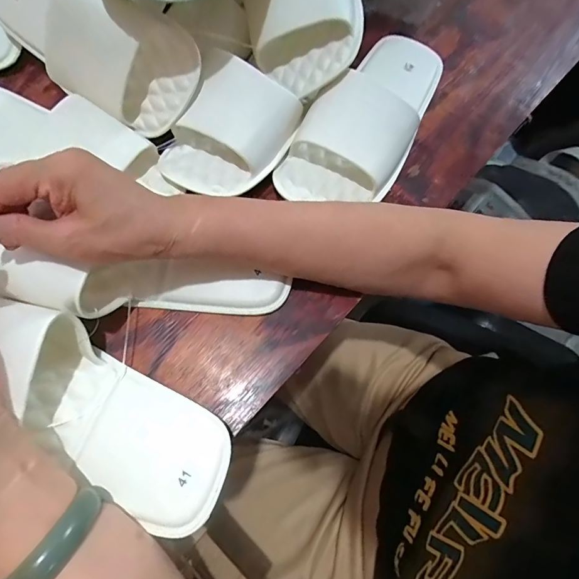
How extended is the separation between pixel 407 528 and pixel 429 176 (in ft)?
1.047

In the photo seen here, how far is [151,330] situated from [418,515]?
264 mm

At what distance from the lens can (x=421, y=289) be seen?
0.977ft

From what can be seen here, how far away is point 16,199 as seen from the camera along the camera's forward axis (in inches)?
8.56

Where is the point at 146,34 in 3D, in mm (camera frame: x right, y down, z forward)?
(-122, -218, 316)

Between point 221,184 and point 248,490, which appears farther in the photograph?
point 248,490

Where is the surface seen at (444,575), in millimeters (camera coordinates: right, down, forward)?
(95, 175, 227)

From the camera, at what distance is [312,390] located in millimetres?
477

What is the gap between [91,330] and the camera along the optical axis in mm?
274

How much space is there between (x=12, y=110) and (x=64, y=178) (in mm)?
220

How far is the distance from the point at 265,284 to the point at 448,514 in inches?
8.54

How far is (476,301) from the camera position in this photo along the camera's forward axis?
27.9 centimetres

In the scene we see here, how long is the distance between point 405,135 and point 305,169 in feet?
0.310

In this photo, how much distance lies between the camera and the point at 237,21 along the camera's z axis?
1.100 ft

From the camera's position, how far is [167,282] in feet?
1.045

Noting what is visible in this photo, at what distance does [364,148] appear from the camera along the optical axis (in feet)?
1.127

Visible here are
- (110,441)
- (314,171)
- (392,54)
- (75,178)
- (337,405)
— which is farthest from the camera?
(337,405)

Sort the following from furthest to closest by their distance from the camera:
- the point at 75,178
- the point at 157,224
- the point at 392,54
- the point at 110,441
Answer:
the point at 392,54, the point at 110,441, the point at 157,224, the point at 75,178

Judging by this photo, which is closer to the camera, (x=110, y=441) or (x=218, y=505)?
(x=110, y=441)

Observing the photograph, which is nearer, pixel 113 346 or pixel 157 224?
pixel 157 224

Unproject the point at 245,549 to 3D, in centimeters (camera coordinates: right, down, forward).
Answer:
(-4.9, 28.7, 41.2)

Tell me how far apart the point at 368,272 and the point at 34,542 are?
26.2cm

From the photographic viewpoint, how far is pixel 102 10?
0.285 m
